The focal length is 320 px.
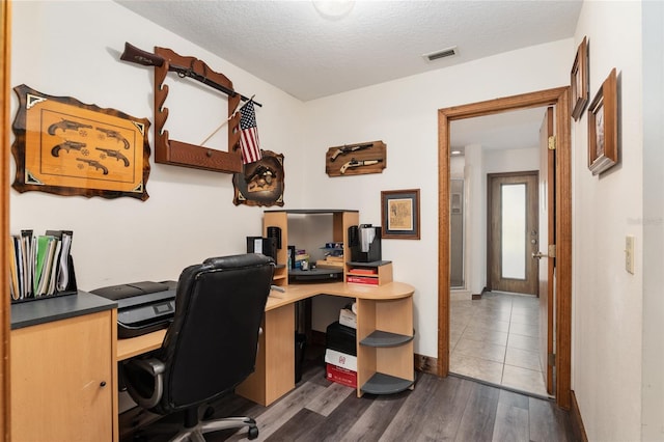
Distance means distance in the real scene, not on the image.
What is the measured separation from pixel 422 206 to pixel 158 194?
197 centimetres

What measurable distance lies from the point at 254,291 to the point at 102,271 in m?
0.92

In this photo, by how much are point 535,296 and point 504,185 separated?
1878mm

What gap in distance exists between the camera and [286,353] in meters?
2.31

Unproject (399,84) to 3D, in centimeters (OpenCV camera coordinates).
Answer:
(59, -119, 279)

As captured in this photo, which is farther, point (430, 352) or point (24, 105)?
point (430, 352)

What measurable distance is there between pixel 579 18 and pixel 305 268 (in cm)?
252

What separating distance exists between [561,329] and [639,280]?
58.8 inches

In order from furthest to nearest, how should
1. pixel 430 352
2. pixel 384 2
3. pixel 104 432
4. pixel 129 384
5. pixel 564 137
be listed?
pixel 430 352 → pixel 564 137 → pixel 384 2 → pixel 129 384 → pixel 104 432

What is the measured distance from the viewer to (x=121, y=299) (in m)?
1.55

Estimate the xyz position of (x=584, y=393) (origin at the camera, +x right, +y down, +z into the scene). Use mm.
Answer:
(1383, 946, 1750)

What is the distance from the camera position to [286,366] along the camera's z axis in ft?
7.61

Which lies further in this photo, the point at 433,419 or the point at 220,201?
the point at 220,201

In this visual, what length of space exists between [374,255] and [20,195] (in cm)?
225

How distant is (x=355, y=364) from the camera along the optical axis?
2.38 metres

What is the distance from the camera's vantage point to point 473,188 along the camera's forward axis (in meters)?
5.03

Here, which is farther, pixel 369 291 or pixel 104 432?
pixel 369 291

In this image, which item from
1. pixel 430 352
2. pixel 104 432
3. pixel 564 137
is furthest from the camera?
pixel 430 352

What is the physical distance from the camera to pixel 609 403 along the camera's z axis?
4.10 ft

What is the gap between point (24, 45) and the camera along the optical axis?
1492 millimetres

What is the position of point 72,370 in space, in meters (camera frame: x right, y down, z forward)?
(-0.96, 0.56, 1.19)

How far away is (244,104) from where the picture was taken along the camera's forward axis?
8.26 feet

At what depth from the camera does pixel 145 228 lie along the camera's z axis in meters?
1.98
